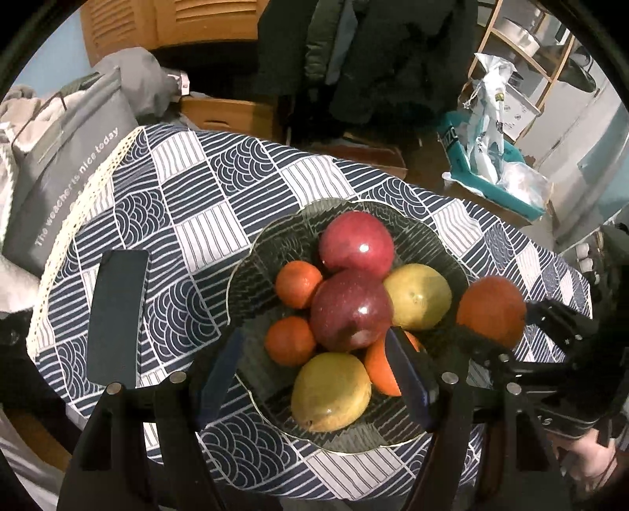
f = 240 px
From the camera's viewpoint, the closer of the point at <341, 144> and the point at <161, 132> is the point at <161, 132>.
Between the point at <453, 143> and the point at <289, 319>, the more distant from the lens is the point at <453, 143>.
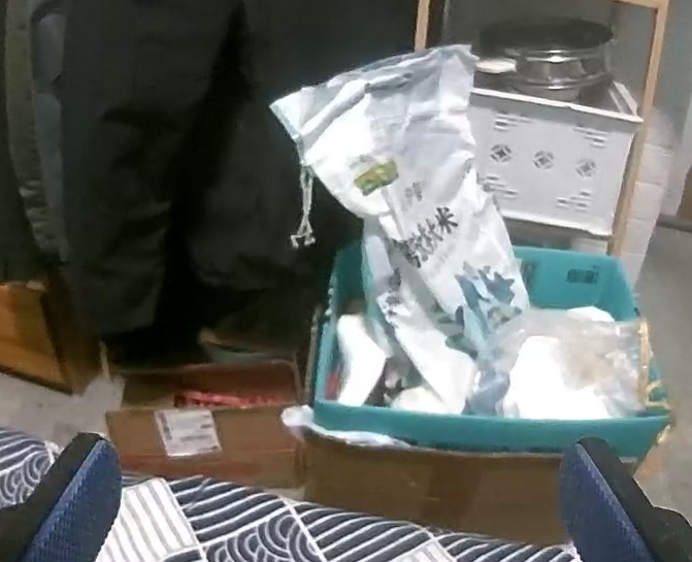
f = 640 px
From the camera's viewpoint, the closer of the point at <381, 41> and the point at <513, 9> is the point at <381, 41>.
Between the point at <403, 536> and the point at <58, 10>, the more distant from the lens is the point at <58, 10>.
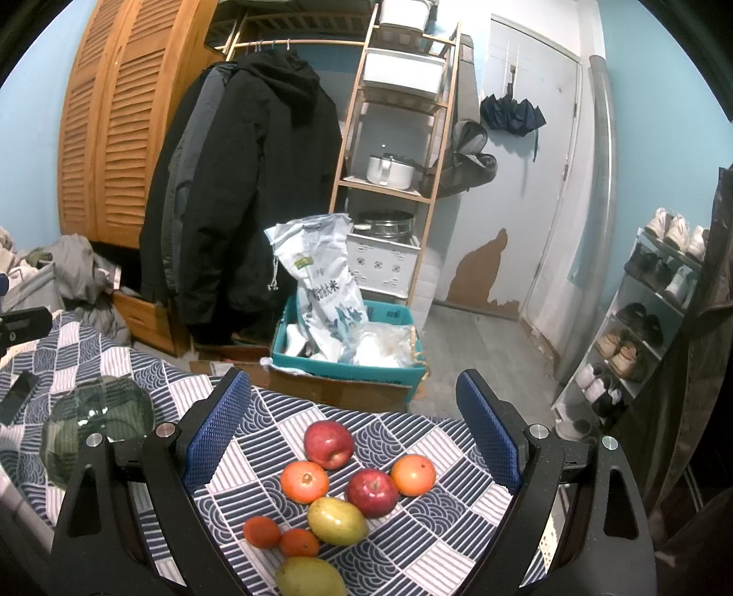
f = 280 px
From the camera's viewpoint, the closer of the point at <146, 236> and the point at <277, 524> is the point at <277, 524>.
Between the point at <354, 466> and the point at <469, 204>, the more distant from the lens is the point at <469, 204>.
